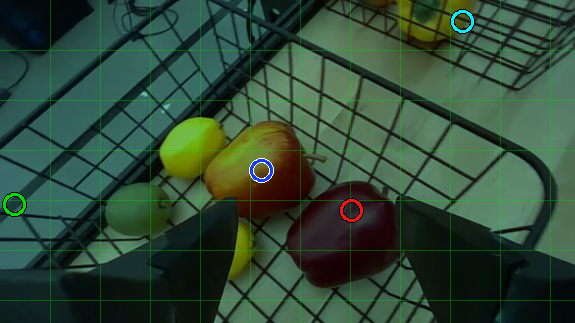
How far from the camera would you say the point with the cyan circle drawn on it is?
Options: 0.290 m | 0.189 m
0.290 m
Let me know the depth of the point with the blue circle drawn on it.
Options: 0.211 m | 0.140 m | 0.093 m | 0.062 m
0.211 m
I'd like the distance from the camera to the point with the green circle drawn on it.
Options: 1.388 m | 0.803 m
1.388 m
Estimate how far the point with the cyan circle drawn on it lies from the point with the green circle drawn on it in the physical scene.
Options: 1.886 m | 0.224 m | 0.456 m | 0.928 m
1.886 m
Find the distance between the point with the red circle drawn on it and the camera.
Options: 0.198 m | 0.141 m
0.198 m
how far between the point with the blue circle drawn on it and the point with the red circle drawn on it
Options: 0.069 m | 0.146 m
0.069 m
